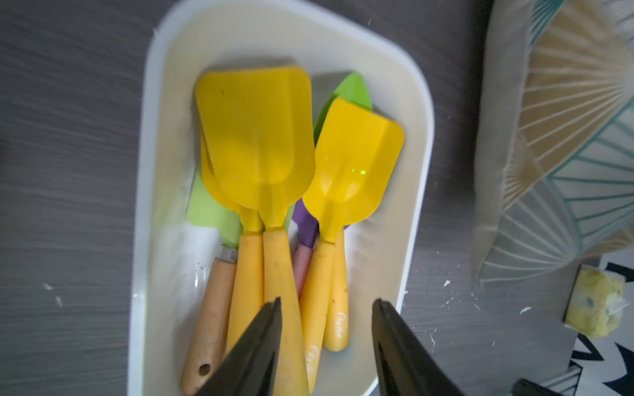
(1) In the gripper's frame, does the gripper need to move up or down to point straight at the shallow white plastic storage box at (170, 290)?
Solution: Shift down.
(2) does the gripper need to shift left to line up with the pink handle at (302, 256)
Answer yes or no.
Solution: Yes
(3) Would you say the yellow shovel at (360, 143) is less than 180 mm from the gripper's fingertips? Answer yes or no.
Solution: Yes
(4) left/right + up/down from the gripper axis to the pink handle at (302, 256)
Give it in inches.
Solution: Shift 0.6 in to the left and 1.3 in down.
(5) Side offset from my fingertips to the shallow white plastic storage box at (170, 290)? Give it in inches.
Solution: It's 4.0 in to the left.
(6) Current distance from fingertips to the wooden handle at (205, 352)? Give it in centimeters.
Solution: That's about 10.2 cm.
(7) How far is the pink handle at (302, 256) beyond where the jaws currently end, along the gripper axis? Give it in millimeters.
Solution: Something like 71 mm.
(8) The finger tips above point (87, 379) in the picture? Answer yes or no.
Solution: Yes.
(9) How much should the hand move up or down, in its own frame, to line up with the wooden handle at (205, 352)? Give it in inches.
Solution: It's 2.6 in down in the gripper's frame.
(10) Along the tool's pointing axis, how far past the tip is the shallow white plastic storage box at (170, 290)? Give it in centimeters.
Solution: Something like 4.3 cm.
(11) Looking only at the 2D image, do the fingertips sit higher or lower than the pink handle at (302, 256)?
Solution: In the 2D image, the fingertips appear lower than the pink handle at (302, 256).
